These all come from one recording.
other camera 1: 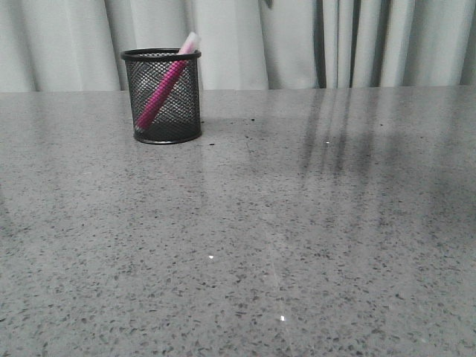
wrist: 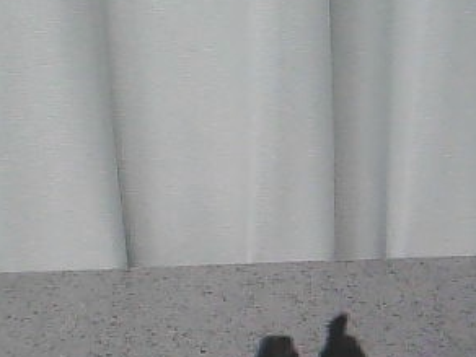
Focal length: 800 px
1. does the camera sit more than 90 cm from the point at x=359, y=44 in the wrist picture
No
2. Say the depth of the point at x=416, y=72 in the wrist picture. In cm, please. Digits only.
56.4
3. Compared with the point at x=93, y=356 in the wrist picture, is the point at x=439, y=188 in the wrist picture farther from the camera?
Yes
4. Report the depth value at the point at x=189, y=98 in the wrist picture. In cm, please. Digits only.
59.0
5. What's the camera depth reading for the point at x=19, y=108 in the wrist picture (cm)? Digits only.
56.4
